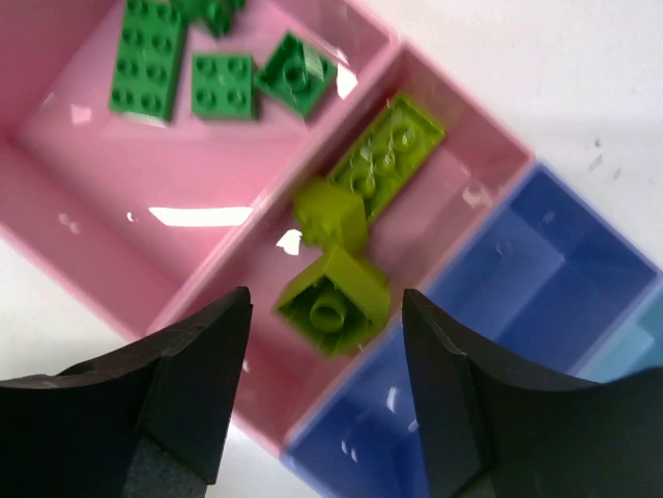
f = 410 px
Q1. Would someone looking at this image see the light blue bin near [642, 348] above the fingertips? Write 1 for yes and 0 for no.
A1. 0.

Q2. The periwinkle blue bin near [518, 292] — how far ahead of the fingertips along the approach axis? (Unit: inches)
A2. The periwinkle blue bin near [518, 292] lies ahead of the gripper tips, along the gripper axis, by 2.0 inches.

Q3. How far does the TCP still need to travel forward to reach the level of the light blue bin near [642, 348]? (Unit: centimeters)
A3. The forward offset of the light blue bin near [642, 348] from the gripper's fingertips along the tool axis is 2.8 centimeters.

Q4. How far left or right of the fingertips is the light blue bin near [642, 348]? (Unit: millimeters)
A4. To line the gripper up with the light blue bin near [642, 348], it needs to move 186 millimeters right.

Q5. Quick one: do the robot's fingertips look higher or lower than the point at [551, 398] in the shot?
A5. In the shot, the robot's fingertips appear higher than the point at [551, 398].

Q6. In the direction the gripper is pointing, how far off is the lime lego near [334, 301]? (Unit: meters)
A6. In the gripper's forward direction, the gap from the tips to the lime lego near [334, 301] measures 0.025 meters.

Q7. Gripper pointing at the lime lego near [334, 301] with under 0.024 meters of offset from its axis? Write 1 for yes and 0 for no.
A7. 0

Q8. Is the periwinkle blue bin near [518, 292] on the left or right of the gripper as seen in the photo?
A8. To grasp the periwinkle blue bin near [518, 292], the jaws have to slide right.

